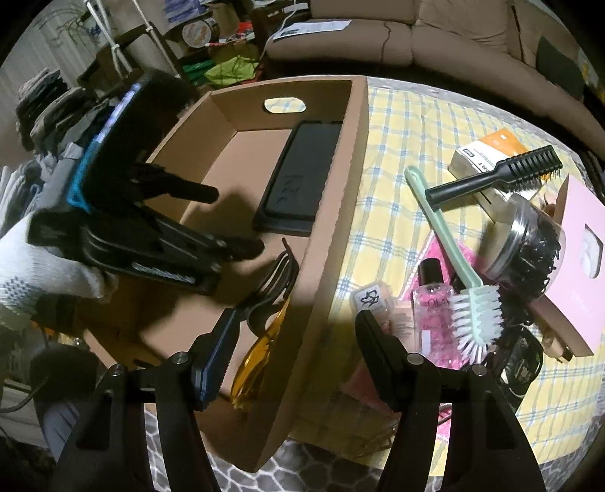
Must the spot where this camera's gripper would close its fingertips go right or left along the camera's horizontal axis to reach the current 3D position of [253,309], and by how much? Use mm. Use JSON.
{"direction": "left", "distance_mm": 38}

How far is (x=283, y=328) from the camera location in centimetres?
11.3

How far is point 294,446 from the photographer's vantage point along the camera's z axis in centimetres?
15.1

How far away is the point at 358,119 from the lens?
16.8cm

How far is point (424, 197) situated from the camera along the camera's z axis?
0.21 meters

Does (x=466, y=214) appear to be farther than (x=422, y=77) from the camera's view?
No

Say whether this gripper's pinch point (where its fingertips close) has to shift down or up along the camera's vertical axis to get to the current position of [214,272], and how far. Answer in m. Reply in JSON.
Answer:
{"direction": "up", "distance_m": 0.024}

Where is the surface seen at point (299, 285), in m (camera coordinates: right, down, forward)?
(0.001, 0.018, 0.119)

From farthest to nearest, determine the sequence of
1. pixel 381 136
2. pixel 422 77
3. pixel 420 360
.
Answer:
1. pixel 422 77
2. pixel 381 136
3. pixel 420 360

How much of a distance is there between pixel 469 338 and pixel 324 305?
0.12 meters

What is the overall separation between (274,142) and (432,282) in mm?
270

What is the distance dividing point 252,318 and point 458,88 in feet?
3.27

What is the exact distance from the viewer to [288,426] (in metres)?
0.14

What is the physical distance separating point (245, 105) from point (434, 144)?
0.27m

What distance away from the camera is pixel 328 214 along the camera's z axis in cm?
13.4

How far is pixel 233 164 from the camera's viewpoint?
1.010 feet

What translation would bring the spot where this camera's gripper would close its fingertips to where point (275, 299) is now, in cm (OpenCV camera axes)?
(-2.0, 0.6, 7.1)

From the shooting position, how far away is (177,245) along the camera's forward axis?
0.12 metres

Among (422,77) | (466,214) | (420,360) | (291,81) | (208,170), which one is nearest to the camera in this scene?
(420,360)

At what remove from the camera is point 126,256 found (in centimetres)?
9.2

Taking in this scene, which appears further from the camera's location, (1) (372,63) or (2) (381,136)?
(1) (372,63)

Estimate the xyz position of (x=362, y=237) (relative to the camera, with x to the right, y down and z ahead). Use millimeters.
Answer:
(63, -13, 218)

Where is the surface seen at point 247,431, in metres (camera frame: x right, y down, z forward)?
(-0.027, 0.096, 0.095)

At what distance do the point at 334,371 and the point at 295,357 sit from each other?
0.287ft

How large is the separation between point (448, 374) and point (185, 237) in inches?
6.02

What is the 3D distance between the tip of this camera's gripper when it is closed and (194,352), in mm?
66
